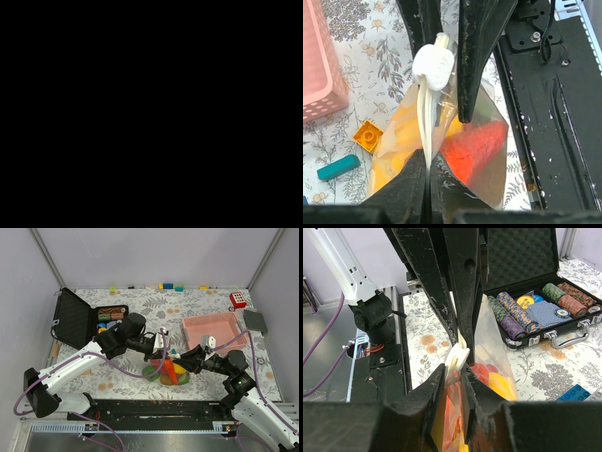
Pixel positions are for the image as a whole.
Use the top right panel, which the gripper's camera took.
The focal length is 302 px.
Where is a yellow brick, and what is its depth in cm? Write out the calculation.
Location: (367, 136)
Opposite edges: (361, 146), (377, 126)
Apparent size = √((377 − 361)² + (146 − 126)²) = 26 px
Actual size ≈ 3.4 cm
Depth = focal length × actual size / apparent size = 302 × 3.4 / 26 = 39.5 cm
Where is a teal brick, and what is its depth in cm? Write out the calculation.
Location: (338, 167)
Opposite edges: (318, 177), (358, 158)
Apparent size = √((358 − 318)² + (177 − 158)²) = 44 px
Actual size ≈ 5.5 cm
Depth = focal length × actual size / apparent size = 302 × 5.5 / 44 = 37.8 cm
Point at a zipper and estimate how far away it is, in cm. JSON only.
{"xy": [423, 123], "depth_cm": 12.2}
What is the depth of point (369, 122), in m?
0.39
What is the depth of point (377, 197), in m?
0.09
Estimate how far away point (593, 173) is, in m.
0.37
